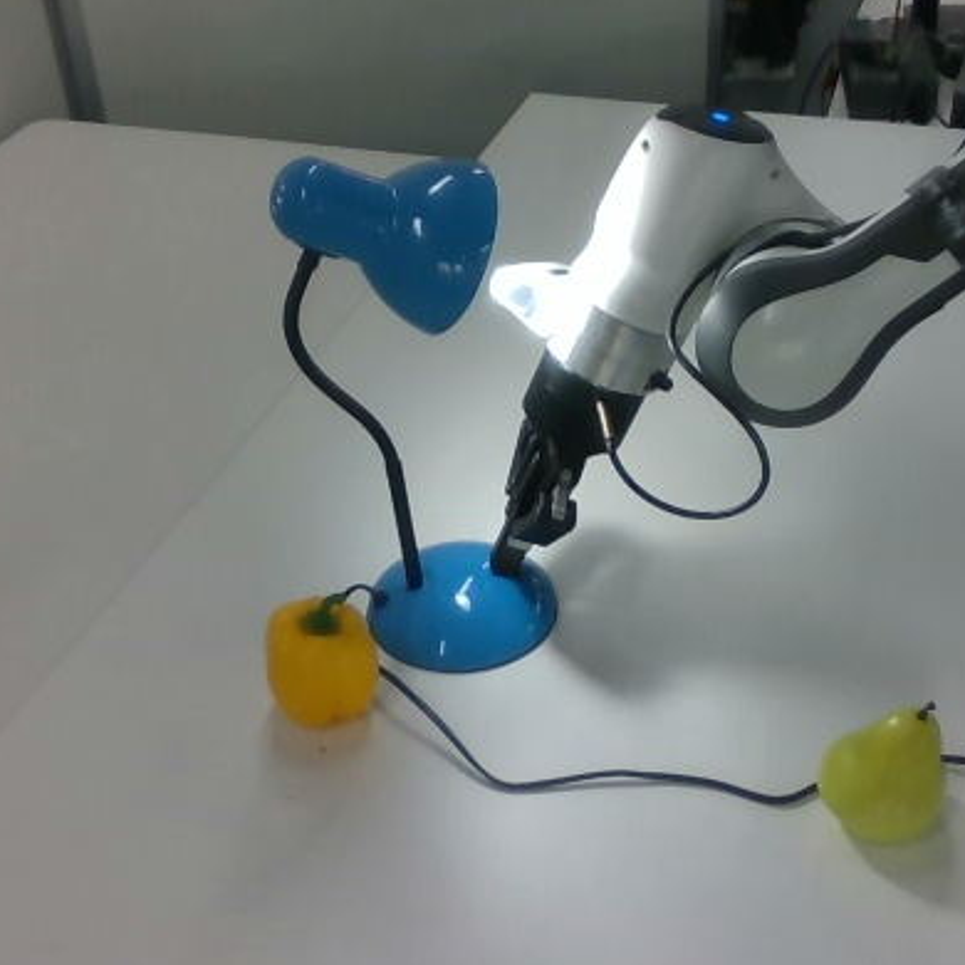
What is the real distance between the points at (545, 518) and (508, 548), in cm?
7.8
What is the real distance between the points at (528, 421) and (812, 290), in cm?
24.1
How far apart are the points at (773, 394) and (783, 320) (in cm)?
4.3
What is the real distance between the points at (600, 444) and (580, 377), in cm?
4.9
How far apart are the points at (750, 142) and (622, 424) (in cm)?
20.4
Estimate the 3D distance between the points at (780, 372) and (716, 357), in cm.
4.0
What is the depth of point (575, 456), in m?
0.997
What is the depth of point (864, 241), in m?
0.825
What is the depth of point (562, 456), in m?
0.998
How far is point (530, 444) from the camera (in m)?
1.043
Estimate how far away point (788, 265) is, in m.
0.845
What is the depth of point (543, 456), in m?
1.027
